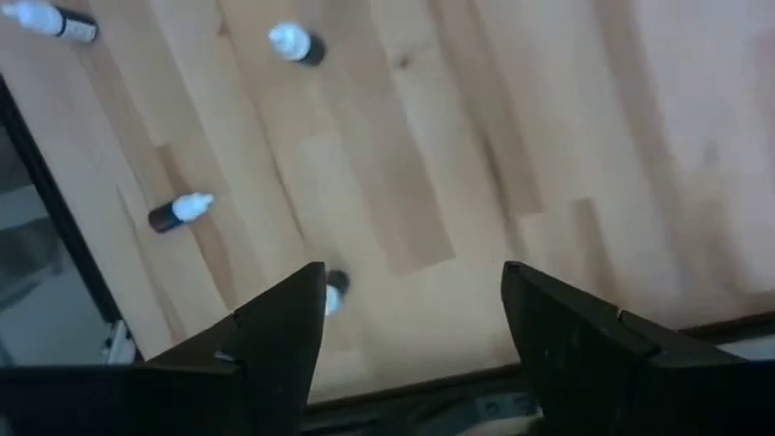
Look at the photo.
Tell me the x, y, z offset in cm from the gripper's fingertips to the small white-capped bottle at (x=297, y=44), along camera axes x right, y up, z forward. (-5.7, 11.0, 9.9)
